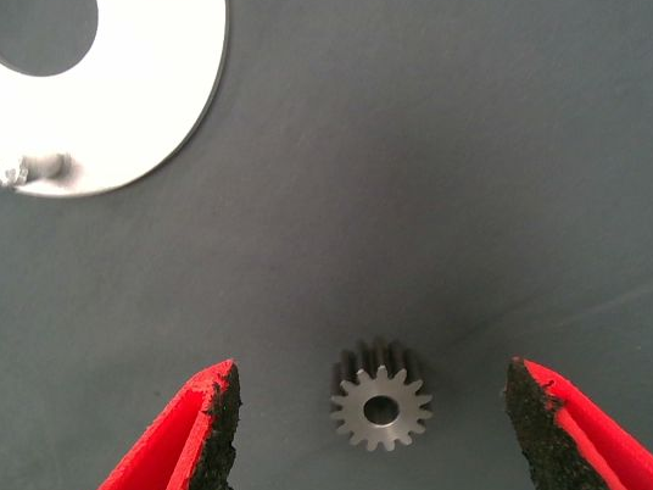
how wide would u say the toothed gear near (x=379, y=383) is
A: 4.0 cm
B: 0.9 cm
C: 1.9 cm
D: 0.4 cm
A
